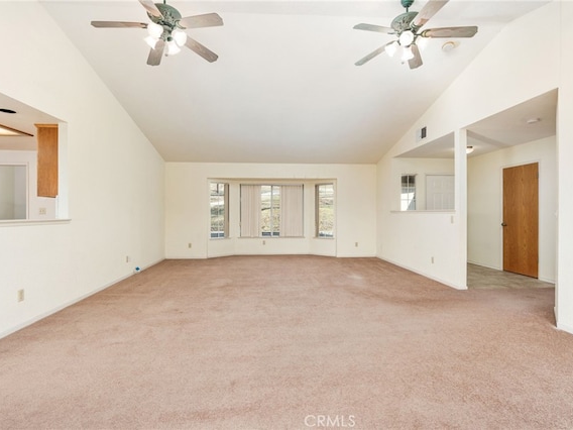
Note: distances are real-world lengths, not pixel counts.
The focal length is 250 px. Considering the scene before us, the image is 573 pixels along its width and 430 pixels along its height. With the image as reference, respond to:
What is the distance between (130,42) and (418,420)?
4.49 meters

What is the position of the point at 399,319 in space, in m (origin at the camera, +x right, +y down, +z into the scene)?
(1.18, 1.09, 2.66)

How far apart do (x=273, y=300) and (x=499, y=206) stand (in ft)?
16.1

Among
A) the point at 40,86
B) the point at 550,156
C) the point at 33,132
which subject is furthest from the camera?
the point at 550,156

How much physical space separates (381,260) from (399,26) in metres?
4.66

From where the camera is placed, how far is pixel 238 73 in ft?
11.7

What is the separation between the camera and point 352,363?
1862mm

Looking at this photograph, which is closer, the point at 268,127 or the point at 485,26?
the point at 485,26

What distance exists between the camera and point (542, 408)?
4.80 feet

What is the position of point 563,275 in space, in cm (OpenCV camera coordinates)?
(264, 57, 246)

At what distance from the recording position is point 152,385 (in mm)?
1612

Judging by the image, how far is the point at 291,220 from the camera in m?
6.92

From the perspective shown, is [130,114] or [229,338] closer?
[229,338]

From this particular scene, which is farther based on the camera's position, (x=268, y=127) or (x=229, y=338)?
(x=268, y=127)

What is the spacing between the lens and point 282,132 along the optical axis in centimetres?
495

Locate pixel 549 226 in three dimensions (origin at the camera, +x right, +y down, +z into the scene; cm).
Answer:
(427, 19, 419)

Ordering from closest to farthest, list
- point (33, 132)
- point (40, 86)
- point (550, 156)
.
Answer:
point (40, 86) < point (33, 132) < point (550, 156)

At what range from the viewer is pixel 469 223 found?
18.5 ft

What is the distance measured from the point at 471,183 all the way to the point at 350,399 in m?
5.88

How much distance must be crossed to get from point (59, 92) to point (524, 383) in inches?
198

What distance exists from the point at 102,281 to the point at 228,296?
6.20ft

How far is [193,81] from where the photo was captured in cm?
364

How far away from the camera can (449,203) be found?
591cm
